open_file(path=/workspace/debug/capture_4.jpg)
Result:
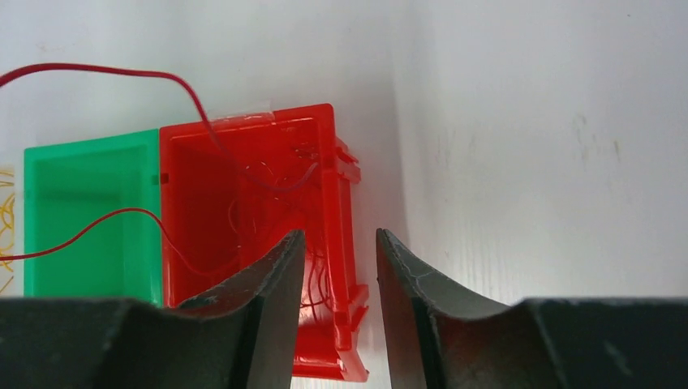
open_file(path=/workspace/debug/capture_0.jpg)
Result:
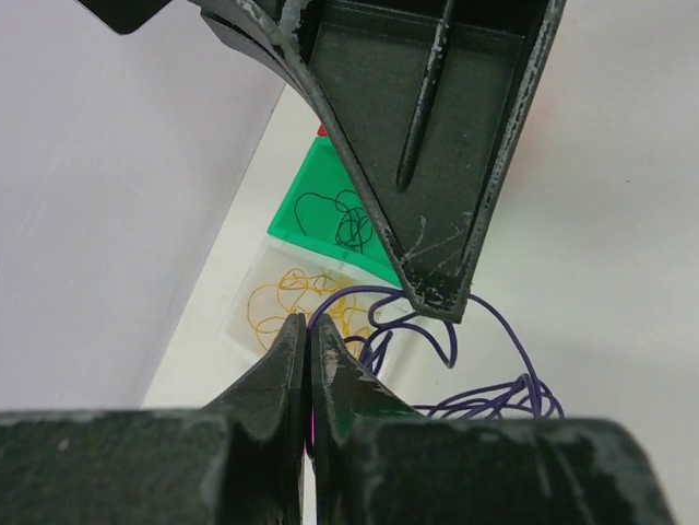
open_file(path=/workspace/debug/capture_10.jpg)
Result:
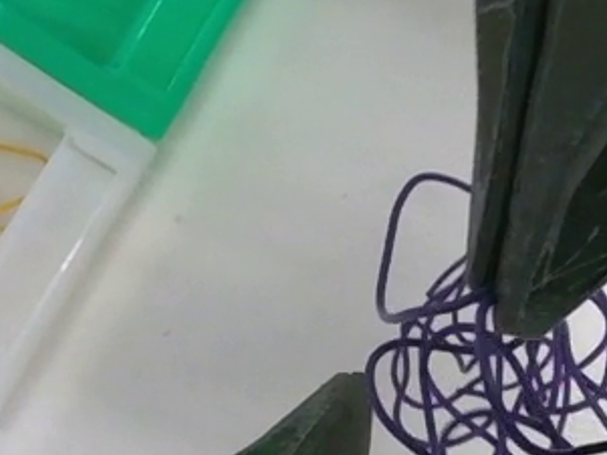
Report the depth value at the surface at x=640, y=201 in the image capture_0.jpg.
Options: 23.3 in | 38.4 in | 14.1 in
14.1 in
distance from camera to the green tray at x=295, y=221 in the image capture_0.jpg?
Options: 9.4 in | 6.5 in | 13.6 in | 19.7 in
19.7 in
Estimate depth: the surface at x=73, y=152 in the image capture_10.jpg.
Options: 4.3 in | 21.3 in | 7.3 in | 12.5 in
12.5 in
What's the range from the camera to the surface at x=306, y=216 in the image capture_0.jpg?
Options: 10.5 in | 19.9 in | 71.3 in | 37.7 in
19.9 in
